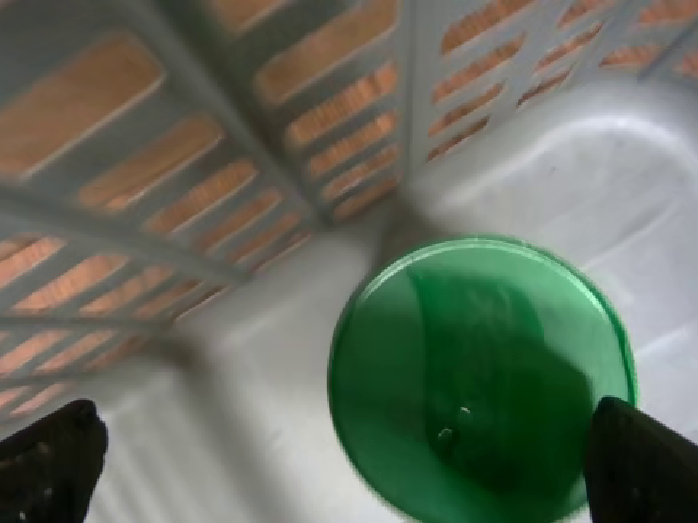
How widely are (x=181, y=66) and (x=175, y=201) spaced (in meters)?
0.038

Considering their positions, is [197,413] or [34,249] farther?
[197,413]

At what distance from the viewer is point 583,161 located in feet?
0.615

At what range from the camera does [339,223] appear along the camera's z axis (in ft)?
0.585

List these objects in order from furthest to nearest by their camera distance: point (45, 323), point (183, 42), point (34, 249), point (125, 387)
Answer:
1. point (125, 387)
2. point (45, 323)
3. point (34, 249)
4. point (183, 42)

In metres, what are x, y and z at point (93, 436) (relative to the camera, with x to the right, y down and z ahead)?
(-0.047, 0.033, 0.084)

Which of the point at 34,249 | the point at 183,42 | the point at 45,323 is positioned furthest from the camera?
the point at 45,323

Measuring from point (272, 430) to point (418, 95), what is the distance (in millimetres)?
139

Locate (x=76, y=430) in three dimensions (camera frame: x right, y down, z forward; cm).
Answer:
(-4.8, 3.0, 7.9)

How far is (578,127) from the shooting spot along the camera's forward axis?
186 millimetres

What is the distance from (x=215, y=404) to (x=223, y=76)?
0.150m

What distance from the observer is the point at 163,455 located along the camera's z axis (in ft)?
0.620

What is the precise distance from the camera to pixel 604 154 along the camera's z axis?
0.187 m

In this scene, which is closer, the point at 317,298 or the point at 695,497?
the point at 695,497

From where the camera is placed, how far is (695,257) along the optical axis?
0.603 feet

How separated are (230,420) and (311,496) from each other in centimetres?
4.4

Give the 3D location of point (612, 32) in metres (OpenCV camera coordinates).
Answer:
(0.078, -0.068, 0.145)

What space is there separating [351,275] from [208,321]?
0.059 m

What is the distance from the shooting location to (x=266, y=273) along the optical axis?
0.590 ft

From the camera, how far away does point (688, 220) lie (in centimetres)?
18.4

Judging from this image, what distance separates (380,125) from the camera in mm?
121

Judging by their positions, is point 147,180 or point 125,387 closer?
point 147,180

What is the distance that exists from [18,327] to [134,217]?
0.047 meters
